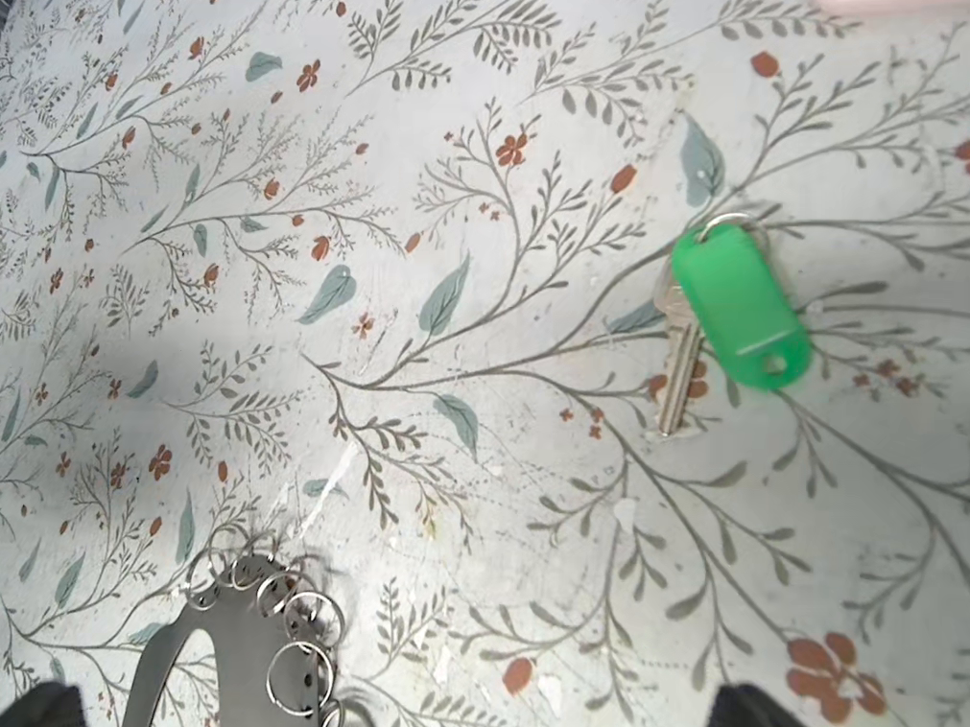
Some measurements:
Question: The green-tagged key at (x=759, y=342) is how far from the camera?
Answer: 17.2 cm

